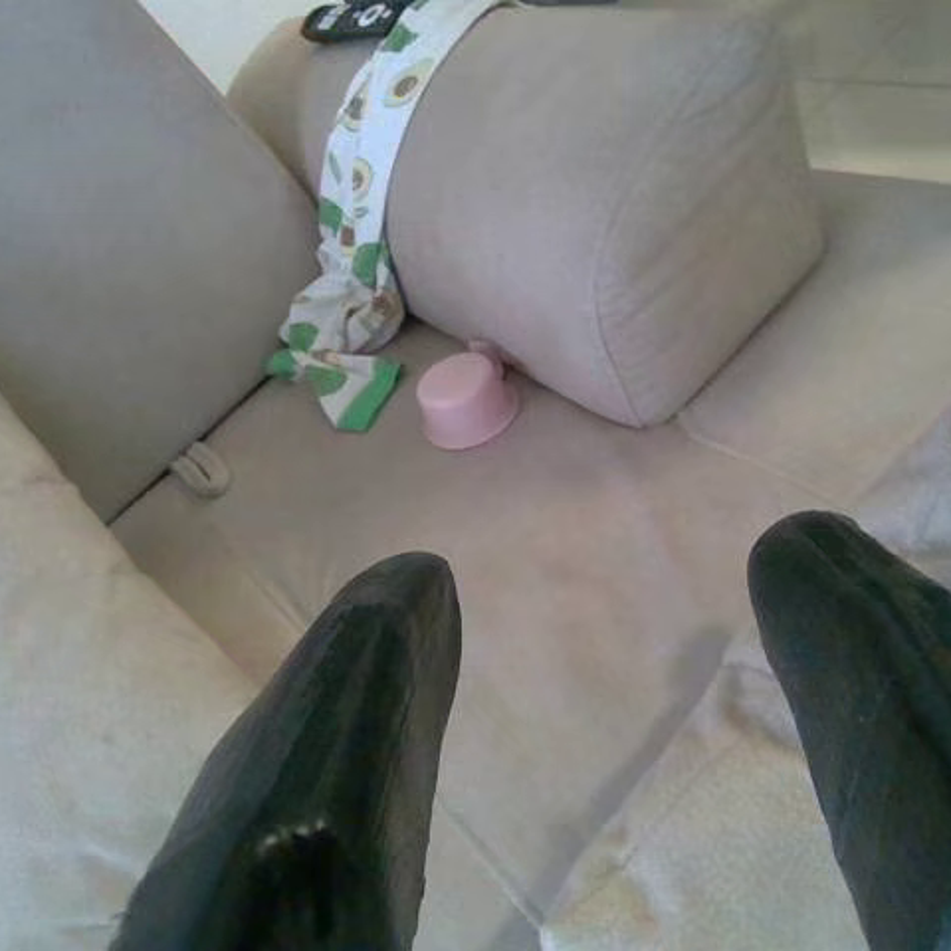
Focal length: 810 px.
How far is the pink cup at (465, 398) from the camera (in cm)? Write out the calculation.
Actual size ≈ 7.5 cm
Edges: (450, 356), (482, 444)
Size in pixels = sqrt((482 - 450)^2 + (444 - 356)^2) = 94 px
Distance from the camera = focal length * actual size / size in pixels = 810 * 7.5 / 94 = 64.6 cm
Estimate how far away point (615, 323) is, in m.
0.50
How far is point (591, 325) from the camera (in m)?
0.50
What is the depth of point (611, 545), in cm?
51.0
